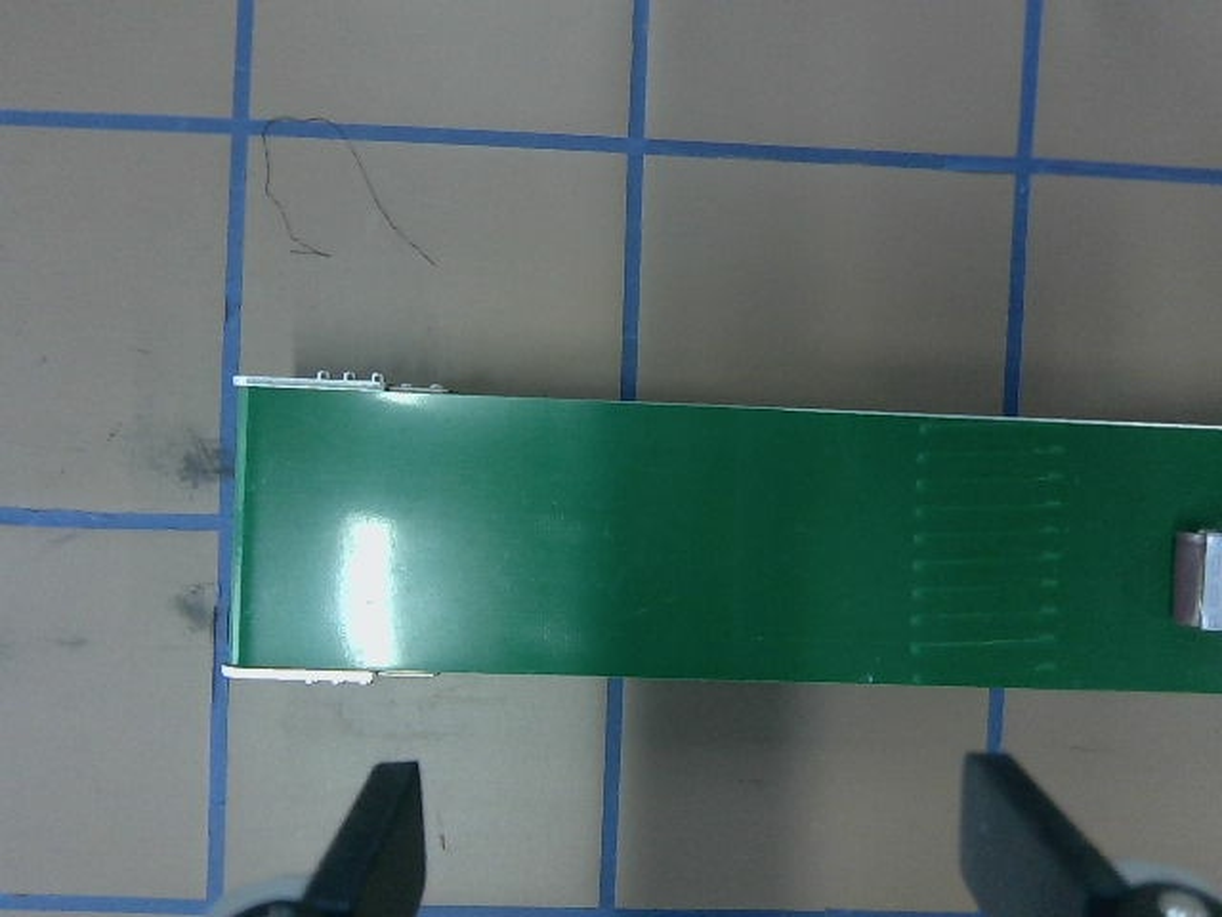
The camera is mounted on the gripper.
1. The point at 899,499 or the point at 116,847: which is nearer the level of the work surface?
The point at 116,847.
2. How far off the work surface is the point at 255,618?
67 mm.
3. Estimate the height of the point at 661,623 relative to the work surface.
69 mm.
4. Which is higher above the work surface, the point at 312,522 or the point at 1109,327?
The point at 312,522.
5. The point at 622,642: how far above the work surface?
69 mm.
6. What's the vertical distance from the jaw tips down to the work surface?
392 mm.
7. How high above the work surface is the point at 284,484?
67 mm.
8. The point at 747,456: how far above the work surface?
68 mm.
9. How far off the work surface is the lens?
551 mm.
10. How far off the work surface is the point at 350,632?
67 mm.
